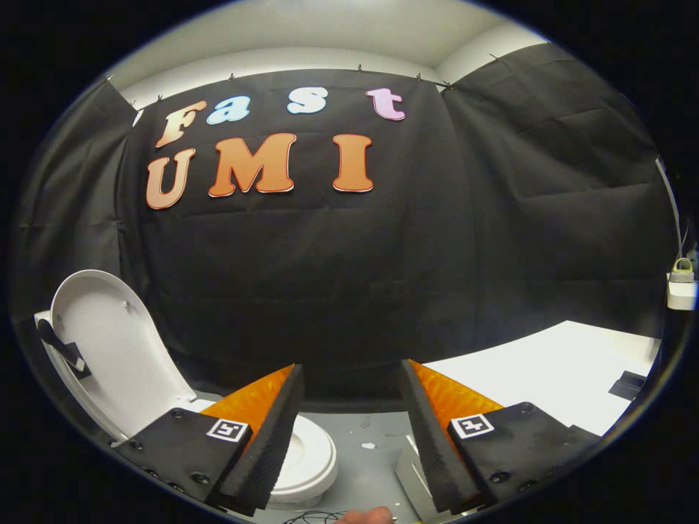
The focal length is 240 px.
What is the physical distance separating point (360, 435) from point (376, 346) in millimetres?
458

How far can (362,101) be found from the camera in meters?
0.997

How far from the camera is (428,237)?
101.5cm

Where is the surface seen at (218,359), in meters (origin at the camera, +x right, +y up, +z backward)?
(-0.631, -0.523, -0.924)

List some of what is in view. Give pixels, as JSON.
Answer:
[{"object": "bowl", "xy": [309, 458]}, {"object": "toilet lid", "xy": [109, 349]}]

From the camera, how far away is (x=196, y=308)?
91.9 centimetres

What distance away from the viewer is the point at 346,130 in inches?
38.95

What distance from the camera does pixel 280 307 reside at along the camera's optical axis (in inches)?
37.35

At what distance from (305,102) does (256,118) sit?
0.271m

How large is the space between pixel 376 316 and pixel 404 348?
0.229m

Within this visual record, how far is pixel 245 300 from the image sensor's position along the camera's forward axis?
0.935 meters

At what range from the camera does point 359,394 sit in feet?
3.180

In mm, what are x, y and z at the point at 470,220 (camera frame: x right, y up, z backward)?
(569, 229, -1016)

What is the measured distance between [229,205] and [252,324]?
0.607m

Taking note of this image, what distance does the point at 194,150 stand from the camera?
36.26 inches
